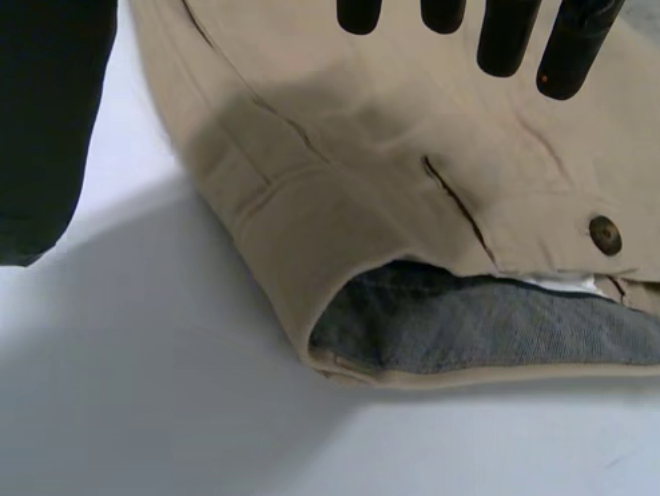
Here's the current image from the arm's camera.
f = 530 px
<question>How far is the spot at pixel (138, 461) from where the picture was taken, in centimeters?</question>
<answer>Approx. 25.8 cm</answer>
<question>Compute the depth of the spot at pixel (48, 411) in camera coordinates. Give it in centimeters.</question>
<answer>Approx. 25.8 cm</answer>
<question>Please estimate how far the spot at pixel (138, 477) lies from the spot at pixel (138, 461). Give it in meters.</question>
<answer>Approx. 0.007 m</answer>
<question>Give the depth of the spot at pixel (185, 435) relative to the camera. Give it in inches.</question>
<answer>Approx. 10.5 in</answer>
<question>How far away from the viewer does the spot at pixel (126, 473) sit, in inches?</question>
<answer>Approx. 10.0 in</answer>
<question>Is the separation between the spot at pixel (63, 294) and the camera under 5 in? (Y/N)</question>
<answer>N</answer>
